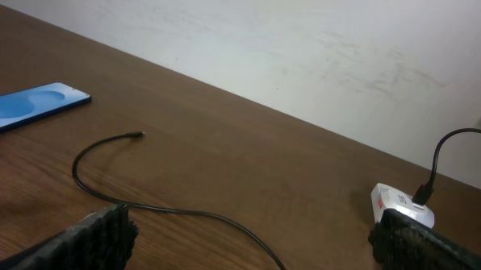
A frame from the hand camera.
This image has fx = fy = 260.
teleop check: sideways distance from claw to the phone at pixel (27, 105), in meters? Tell me briefly.

Laterally, the phone at pixel (27, 105) lies away from the gripper tips by 0.335 metres left.

How far does the hand need to go straight ahead to be even with the phone at pixel (27, 105), in meters? Tell me briefly.

The approach depth from the fingertips to the phone at pixel (27, 105) is about 0.282 metres.

